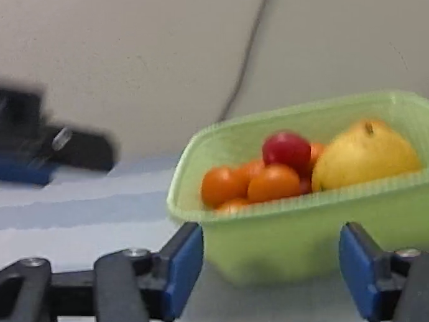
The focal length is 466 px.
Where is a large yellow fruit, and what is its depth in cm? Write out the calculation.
Position in the image: (368, 156)
Edges: (315, 161), (410, 142)
Span in the image = √((410 − 315)² + (161 − 142)²) = 97 px
Real span ≈ 5.3 cm
Depth = focal length × real span ÷ span in the image = 466 × 5.3 ÷ 97 = 25.5 cm
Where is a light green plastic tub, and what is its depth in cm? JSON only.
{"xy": [405, 222], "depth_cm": 21.6}
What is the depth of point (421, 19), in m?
0.475
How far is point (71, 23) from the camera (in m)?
0.485
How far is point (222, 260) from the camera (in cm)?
22.7
